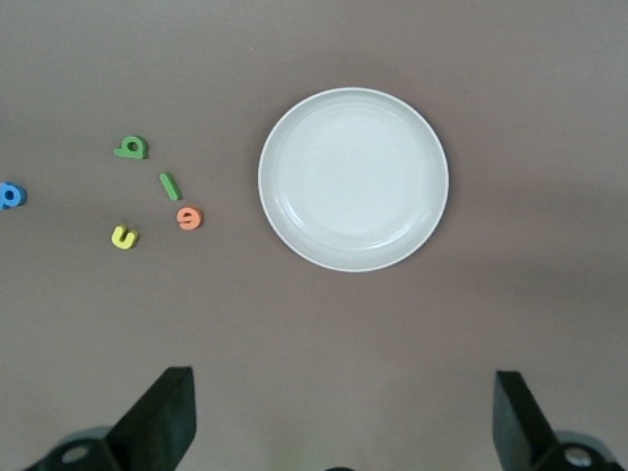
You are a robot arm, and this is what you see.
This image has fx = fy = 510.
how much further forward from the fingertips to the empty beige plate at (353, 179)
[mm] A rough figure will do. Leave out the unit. 396
